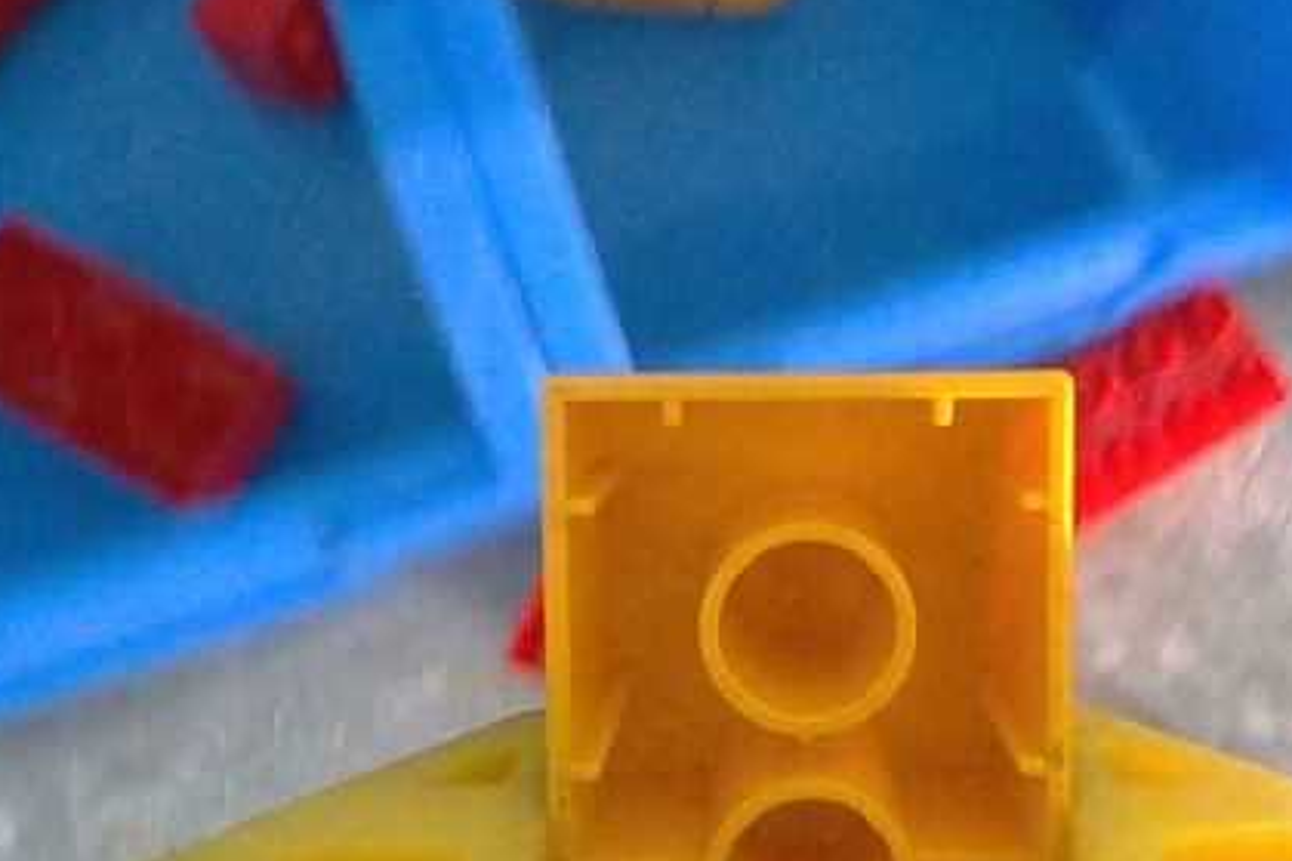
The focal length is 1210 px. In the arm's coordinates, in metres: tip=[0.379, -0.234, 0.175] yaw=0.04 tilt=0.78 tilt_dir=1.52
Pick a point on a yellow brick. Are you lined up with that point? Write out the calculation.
Yellow brick: pixel (806, 668)
Going straight down, the gripper lands at: (799, 784)
Error right in the image ~ -0.002 m
Error up in the image ~ 0.007 m
Image right, in the arm's axes = (cos(yaw), sin(yaw)) = (cos(0.04), sin(0.04)) = (0.999, 0.040)
Image up, in the arm's axes = (-sin(yaw), cos(yaw)) = (-0.040, 0.999)
Move = error right * image right + error up * image up = -0.002 * (0.999, 0.040) + 0.007 * (-0.040, 0.999) = (-0.002, 0.007) m
New position = tip + move = (0.379, -0.234) + (-0.002, 0.007) = (0.377, -0.227) m
Length of the move = sqrt((-0.002)**2 + 0.007**2) = 0.007 m
Lined up (within 0.02 m)? 0.007 < 0.02, so yes
